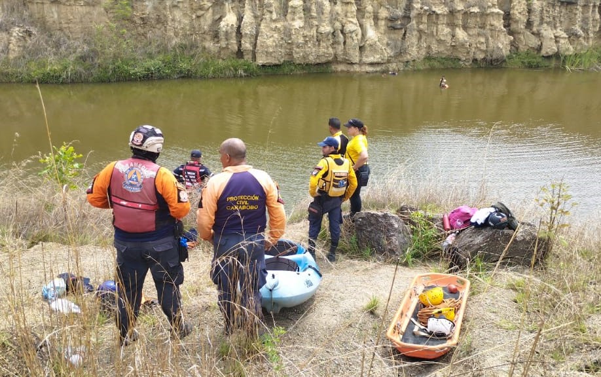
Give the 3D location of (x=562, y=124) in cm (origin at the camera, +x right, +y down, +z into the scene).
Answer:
(921, -224, 1730)

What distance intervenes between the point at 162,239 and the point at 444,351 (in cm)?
211

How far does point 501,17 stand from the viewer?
31.5m

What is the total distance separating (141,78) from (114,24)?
11.8 feet

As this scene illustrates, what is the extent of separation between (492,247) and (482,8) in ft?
99.4

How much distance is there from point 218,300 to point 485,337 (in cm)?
203

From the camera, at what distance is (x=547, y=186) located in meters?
10.4

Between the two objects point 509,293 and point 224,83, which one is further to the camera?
point 224,83

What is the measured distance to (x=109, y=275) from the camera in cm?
444

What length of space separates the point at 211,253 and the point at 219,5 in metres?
24.8

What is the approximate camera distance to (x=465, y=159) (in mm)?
13188

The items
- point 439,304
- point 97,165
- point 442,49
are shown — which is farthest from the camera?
point 442,49

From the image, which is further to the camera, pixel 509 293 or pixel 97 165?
pixel 97 165

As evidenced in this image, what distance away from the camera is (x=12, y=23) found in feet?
81.9

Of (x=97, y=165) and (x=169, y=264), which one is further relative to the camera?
(x=97, y=165)

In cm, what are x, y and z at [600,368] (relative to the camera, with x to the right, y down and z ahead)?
(193, 116, 317)

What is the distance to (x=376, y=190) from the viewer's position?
314 inches

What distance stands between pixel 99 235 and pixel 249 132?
1093 centimetres

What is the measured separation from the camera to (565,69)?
3134 centimetres

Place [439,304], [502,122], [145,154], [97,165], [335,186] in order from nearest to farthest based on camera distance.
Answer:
1. [145,154]
2. [439,304]
3. [335,186]
4. [97,165]
5. [502,122]

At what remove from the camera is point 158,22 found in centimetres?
2709

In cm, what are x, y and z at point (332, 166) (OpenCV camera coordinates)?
(36, -25, 554)

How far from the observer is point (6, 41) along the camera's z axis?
79.5 ft
